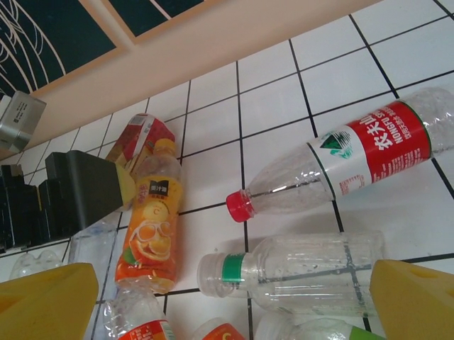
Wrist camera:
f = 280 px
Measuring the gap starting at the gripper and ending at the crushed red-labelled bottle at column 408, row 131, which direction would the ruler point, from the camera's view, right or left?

Right.

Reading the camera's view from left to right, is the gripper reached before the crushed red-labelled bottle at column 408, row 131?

Yes.

